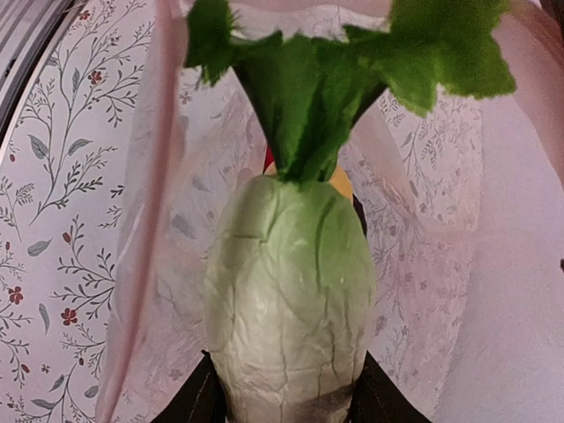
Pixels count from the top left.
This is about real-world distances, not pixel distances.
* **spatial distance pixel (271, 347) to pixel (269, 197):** 3.5 cm
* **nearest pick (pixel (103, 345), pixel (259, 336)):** pixel (259, 336)
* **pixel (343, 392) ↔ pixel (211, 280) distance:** 4.7 cm
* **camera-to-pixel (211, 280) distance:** 7.4 cm
